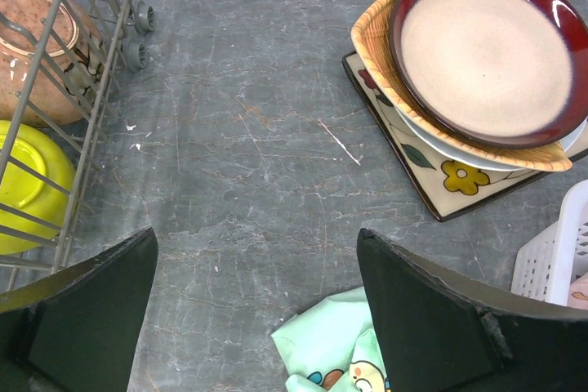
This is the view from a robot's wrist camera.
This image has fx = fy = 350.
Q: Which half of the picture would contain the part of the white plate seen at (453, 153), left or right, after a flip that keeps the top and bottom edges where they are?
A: left
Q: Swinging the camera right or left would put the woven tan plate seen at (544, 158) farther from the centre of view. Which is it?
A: left
